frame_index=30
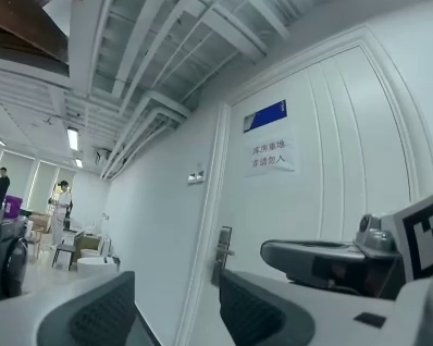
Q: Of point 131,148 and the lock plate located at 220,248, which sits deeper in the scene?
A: point 131,148
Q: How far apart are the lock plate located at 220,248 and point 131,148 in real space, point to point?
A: about 261 centimeters
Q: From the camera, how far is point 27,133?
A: about 226 centimeters
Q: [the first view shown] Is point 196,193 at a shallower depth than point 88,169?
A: yes
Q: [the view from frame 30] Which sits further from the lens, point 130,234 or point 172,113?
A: point 130,234
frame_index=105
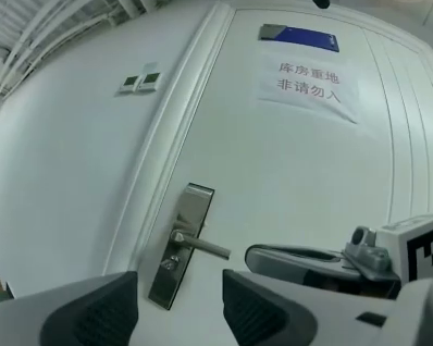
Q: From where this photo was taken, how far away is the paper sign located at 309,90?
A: about 44 centimeters
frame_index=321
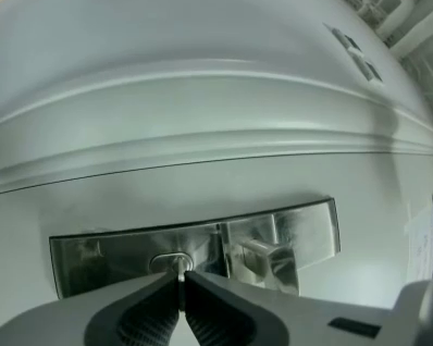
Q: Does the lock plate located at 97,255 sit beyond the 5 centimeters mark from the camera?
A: yes
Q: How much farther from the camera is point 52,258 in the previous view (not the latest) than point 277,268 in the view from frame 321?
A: 32 centimeters
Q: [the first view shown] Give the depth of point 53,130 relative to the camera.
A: about 235 centimeters
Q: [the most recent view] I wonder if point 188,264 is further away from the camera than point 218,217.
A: no
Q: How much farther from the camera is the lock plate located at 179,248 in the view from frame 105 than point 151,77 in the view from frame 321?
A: 21 centimeters
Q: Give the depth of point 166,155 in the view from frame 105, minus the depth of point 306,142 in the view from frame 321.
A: 24 centimeters
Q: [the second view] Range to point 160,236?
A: about 38 centimeters
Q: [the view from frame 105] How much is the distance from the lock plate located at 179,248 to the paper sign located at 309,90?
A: about 55 centimeters
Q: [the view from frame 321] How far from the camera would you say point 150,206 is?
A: about 14 centimeters
